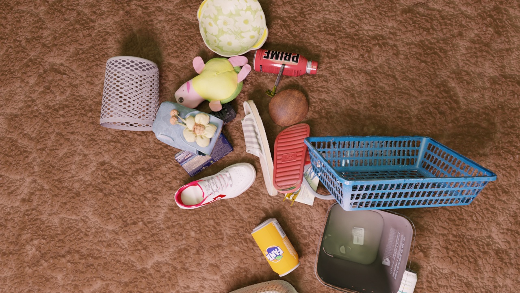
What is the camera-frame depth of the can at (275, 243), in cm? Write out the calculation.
Opposite edges: (261, 223), (291, 271)
Physical size parallel to the image plane ≈ 15.5 cm
Apparent size = sqrt((291 - 261)^2 + (271 - 223)^2) = 57 px
Focal length ≈ 370 px
Depth = focal length * physical size / apparent size = 370 * 15.5 / 57 = 100.6 cm
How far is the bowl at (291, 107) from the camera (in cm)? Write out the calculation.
Opposite edges: (268, 107), (308, 107)
Physical size parallel to the image plane ≈ 11.2 cm
Apparent size = 308 - 268 = 40 px
Depth = focal length * physical size / apparent size = 370 * 11.2 / 40 = 103.6 cm
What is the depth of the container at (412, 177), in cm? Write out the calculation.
Opposite edges: (315, 172), (495, 174)
Physical size parallel to the image plane ≈ 42.3 cm
Apparent size = sqrt((495 - 315)^2 + (174 - 172)^2) = 180 px
Depth = focal length * physical size / apparent size = 370 * 42.3 / 180 = 86.9 cm
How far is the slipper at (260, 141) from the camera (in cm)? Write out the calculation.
Opposite edges: (246, 100), (269, 195)
Physical size parallel to the image plane ≈ 26.6 cm
Apparent size = sqrt((269 - 246)^2 + (195 - 100)^2) = 98 px
Depth = focal length * physical size / apparent size = 370 * 26.6 / 98 = 100.4 cm
